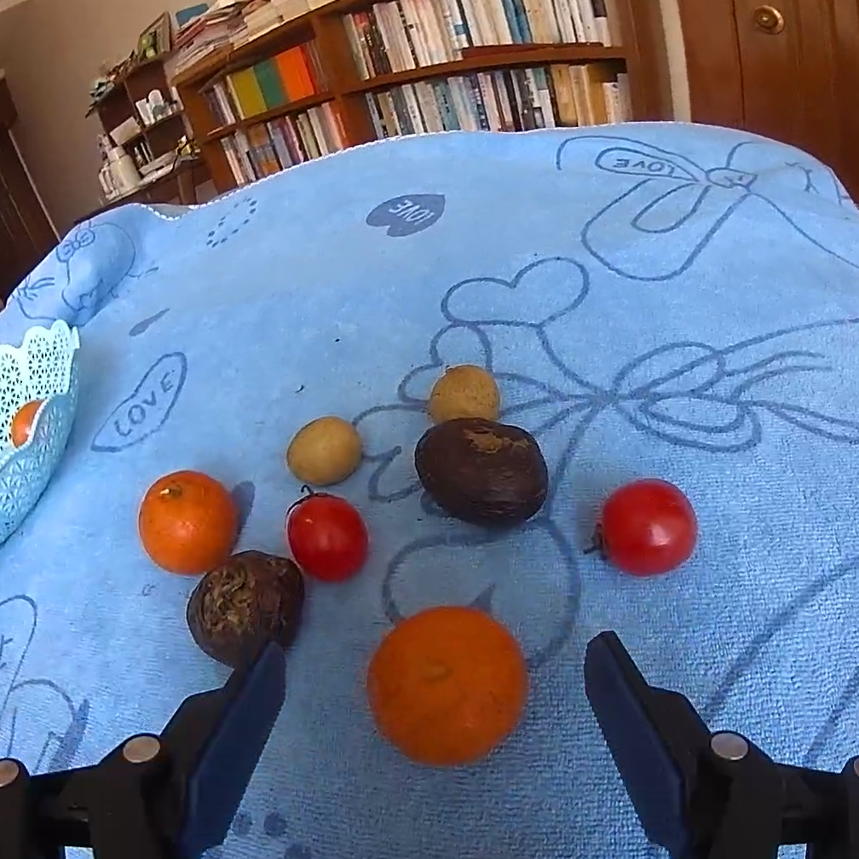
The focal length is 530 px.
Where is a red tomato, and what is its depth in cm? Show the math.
Position in the image: (328, 537)
Endpoints: (326, 494), (326, 580)
Size in the image = 580 - 494 = 86 px
Physical size ≈ 2.7 cm
Depth = focal length · physical size / size in the image = 530 · 2.7 / 86 = 16.6 cm
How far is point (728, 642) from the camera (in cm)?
12.5
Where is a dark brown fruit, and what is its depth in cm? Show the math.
Position in the image: (484, 471)
Endpoints: (417, 471), (547, 471)
Size in the image = 547 - 417 = 130 px
Physical size ≈ 4.0 cm
Depth = focal length · physical size / size in the image = 530 · 4.0 / 130 = 16.3 cm
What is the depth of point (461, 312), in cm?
24.5
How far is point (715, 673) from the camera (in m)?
0.121
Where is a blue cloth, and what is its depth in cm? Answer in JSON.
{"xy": [678, 302], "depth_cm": 21.8}
